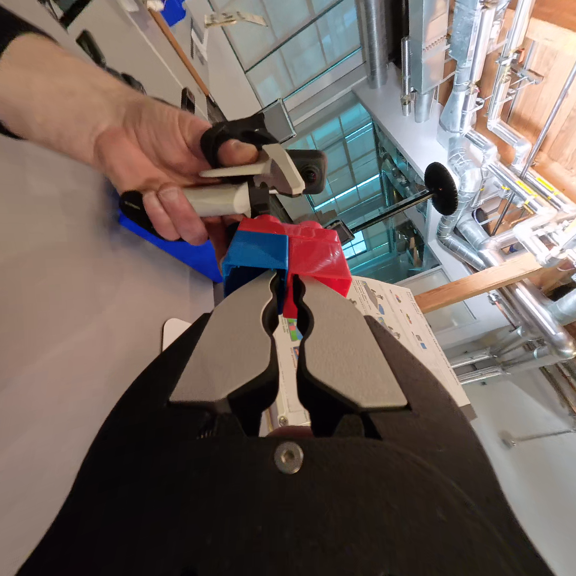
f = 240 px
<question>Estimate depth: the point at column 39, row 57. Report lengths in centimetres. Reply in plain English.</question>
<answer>The camera is 16.5cm from the point at column 39, row 57.</answer>
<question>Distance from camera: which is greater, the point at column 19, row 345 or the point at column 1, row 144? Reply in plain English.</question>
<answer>The point at column 1, row 144.</answer>
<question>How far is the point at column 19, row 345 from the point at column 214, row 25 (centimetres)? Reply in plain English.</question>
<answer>~243.8cm</answer>
